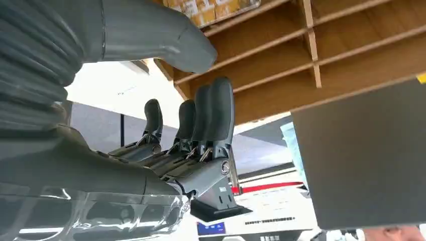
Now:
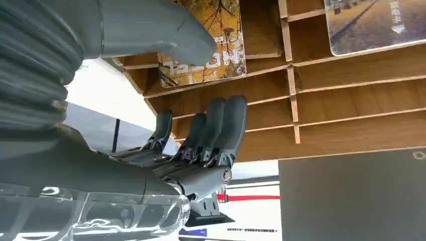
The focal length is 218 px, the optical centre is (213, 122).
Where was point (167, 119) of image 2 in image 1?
moved
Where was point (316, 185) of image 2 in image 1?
[339, 144]
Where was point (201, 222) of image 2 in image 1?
[219, 216]
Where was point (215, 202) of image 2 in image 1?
[230, 195]
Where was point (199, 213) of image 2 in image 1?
[216, 207]
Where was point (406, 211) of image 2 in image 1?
out of view
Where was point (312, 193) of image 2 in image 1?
[337, 153]
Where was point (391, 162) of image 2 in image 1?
[416, 107]
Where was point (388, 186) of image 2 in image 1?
[416, 131]
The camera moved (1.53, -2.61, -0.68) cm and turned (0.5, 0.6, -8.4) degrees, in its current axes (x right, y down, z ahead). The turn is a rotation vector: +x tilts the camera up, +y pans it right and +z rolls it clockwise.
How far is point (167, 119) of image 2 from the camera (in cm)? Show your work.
Same point in image 1: it moved, so can't triangulate
Estimated depth: about 16.4 cm
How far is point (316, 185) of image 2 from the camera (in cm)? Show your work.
Same point in image 1: (339, 144)
Lens distortion: small
Corrected for the turn = (339, 144) rotated by (-0.5, -0.6, 8.4) degrees = (331, 164)
Shift in y = 164 - 185 = -21 px
Pixels from centre = 164 - 122 = 42 px
Depth = (focal length * move down - pixels from centre * move ahead) / shift = (218 * (-2.61) - 42 * (-0.68)) / (-21) = (-568.98 - (-28.56)) / (-21) = -540.42 / (-21) = 25.7 cm
